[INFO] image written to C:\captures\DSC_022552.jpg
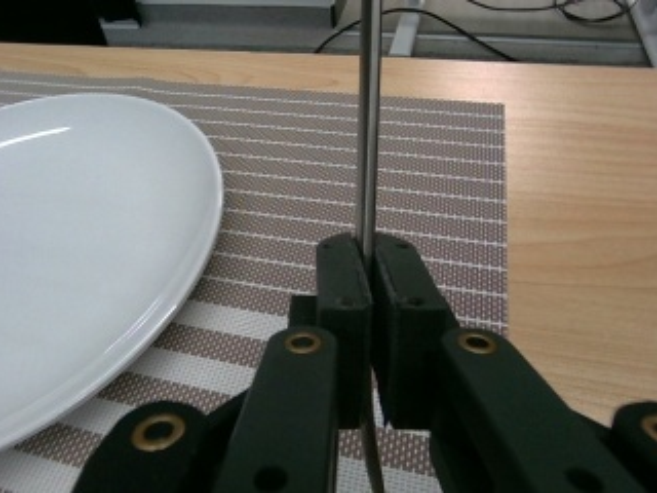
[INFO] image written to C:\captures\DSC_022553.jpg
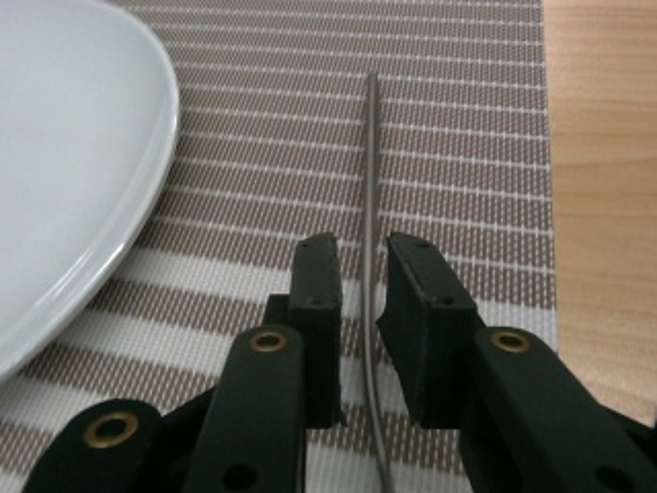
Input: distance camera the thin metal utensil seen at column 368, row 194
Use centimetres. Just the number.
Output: 14.3
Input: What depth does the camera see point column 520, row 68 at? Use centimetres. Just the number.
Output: 17.0
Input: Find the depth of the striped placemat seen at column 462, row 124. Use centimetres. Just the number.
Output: 15.8
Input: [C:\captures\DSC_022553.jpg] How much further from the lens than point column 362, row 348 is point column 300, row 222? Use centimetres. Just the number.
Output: 3.4
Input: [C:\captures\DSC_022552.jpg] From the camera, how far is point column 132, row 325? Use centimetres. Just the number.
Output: 15.8
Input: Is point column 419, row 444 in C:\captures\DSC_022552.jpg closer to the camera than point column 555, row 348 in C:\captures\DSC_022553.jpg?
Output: nope
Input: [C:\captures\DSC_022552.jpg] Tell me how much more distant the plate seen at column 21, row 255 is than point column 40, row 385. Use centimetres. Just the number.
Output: 4.3
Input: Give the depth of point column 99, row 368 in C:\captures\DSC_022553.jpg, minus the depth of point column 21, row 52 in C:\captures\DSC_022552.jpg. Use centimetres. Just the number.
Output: -20.7
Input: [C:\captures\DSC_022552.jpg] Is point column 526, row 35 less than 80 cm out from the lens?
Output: nope
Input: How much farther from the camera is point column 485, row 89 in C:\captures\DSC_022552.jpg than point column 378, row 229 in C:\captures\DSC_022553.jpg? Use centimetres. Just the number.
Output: 12.0
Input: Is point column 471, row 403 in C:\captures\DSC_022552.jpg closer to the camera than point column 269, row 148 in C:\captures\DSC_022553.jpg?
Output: yep
